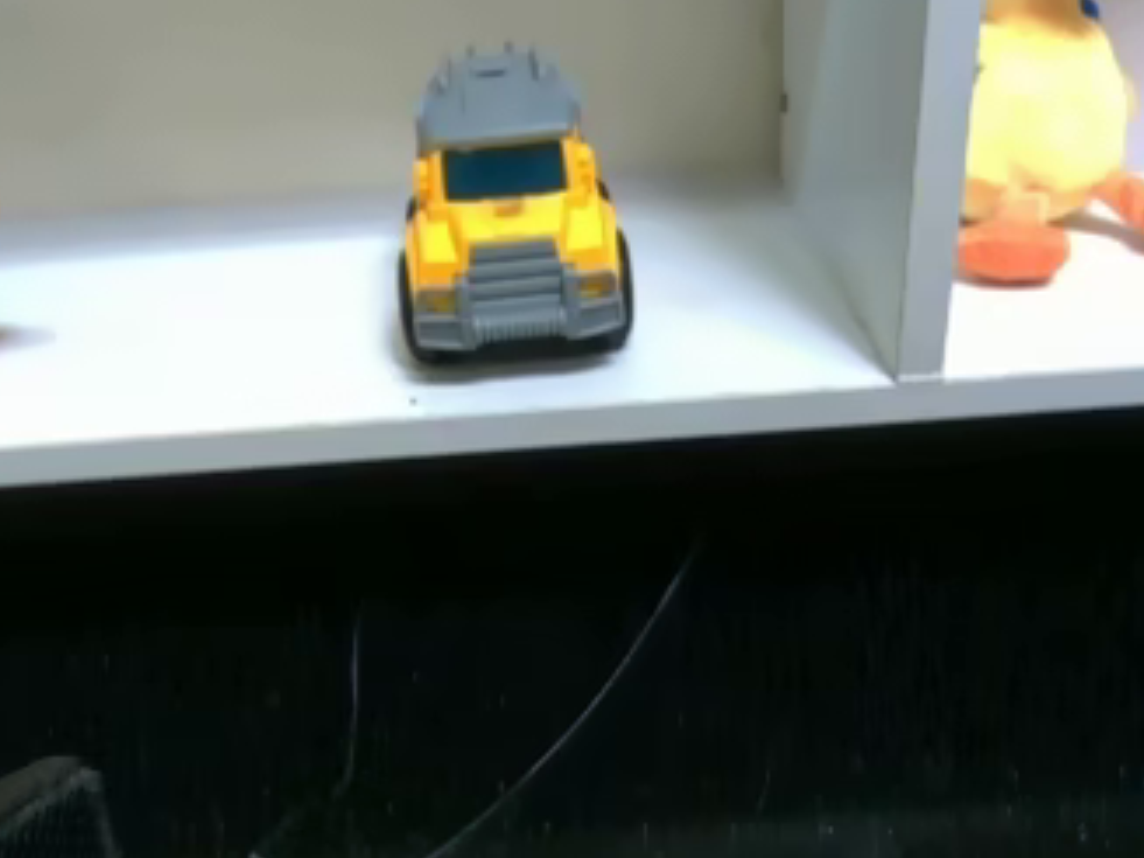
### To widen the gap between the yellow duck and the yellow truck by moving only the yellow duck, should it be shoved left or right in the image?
Right.

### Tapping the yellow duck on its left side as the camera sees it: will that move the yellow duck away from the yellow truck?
Yes.

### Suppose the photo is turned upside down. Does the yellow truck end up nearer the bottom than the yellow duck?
No.

